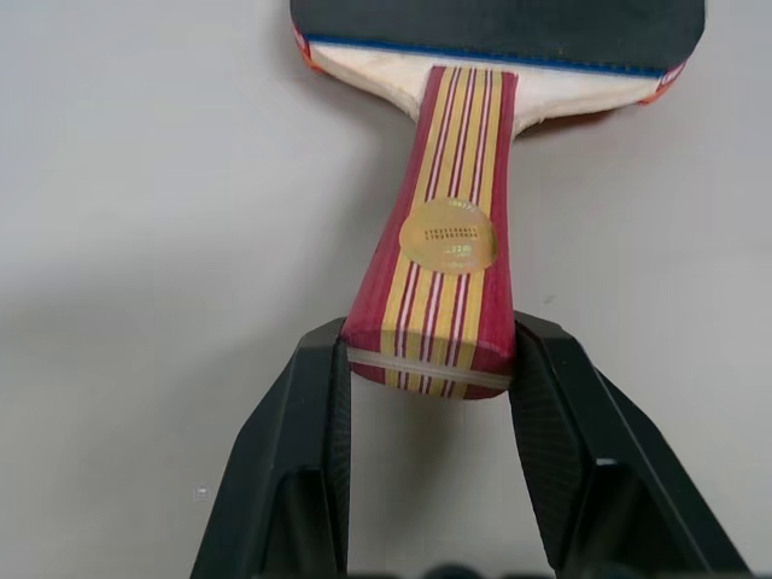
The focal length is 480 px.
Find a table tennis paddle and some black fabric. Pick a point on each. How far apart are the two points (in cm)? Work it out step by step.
Table tennis paddle: at (478, 69), depth ≈ 13.7 cm
Black fabric: at (647, 35), depth ≈ 14.6 cm
Difference in the image plane ≈ 5.7 cm
Depth difference = 14.6 - 13.7 = 0.9 cm
Straight-line distance = √(difference in the image plane² + depth difference²) = √(5.7² + 0.9²) = 5.8 cm
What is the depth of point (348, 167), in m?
0.168
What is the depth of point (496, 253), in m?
0.093
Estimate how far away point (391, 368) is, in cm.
8.8
